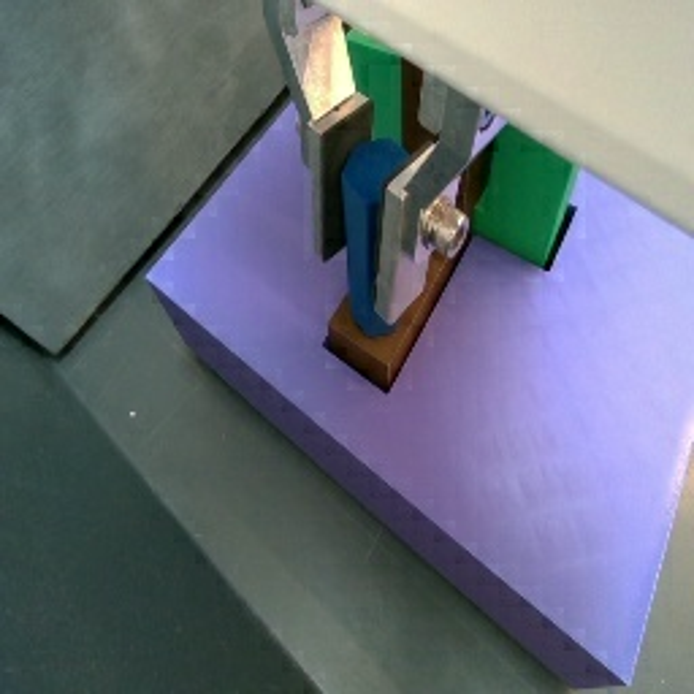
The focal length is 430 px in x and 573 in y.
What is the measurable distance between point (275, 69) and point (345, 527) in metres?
0.279

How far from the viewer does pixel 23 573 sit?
0.408ft

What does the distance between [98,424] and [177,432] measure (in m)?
0.051

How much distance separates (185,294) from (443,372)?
12.5 centimetres

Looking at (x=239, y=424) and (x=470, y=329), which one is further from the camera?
(x=239, y=424)

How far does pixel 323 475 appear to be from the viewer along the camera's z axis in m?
0.215

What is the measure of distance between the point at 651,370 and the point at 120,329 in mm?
287

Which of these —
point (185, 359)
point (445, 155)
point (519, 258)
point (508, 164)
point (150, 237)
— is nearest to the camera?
point (445, 155)

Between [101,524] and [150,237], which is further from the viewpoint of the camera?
[150,237]

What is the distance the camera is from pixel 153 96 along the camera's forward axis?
296mm

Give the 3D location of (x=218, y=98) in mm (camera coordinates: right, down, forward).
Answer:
(-91, -142, 319)

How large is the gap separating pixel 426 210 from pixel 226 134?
260 millimetres

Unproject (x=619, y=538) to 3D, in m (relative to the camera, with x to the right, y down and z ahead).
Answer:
(0.092, 0.046, 0.137)

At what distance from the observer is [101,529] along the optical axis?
0.169 meters

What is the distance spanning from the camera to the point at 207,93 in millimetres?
315

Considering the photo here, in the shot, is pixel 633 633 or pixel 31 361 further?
pixel 31 361

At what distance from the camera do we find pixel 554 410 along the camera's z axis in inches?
6.20

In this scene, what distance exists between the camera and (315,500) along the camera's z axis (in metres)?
0.211

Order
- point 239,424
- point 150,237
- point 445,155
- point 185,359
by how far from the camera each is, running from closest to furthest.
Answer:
1. point 445,155
2. point 239,424
3. point 185,359
4. point 150,237

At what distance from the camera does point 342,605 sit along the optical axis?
0.189 m

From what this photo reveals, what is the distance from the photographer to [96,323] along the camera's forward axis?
0.923 feet

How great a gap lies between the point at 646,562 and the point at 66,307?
1.026 ft

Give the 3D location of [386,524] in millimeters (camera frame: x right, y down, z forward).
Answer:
(22, 60, 193)
